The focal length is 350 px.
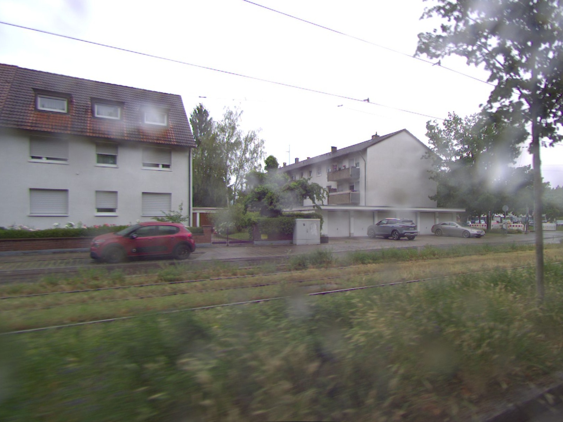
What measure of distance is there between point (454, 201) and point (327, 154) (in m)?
16.1

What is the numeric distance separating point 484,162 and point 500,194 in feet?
20.7

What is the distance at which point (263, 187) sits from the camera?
883 inches

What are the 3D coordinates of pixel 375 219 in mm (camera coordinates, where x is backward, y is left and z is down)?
(-31009, -8632, 779)

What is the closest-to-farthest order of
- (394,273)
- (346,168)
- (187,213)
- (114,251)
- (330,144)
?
1. (394,273)
2. (114,251)
3. (187,213)
4. (346,168)
5. (330,144)

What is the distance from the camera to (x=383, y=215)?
1243 inches

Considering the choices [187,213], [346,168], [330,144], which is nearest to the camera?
[187,213]

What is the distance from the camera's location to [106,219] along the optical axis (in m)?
21.5

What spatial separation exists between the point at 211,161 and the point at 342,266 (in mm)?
33490

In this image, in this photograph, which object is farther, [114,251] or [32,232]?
[32,232]

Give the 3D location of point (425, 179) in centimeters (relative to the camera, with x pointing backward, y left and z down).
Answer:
(-4206, -1799, -380)

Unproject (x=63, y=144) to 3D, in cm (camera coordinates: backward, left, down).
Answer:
(-2079, 1245, -365)

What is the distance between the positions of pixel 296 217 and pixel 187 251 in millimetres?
8015

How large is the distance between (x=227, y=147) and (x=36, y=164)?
2202cm

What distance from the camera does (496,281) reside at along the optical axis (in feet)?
20.8

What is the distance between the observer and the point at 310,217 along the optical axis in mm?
21545

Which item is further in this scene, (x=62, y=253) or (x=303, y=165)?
(x=303, y=165)

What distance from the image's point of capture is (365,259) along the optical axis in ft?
41.2

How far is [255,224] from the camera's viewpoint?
20481mm

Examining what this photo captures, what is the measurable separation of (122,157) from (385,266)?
17.7 meters

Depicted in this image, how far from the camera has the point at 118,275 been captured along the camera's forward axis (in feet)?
30.2

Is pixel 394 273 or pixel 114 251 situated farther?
pixel 114 251

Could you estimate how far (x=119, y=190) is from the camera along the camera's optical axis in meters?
21.8
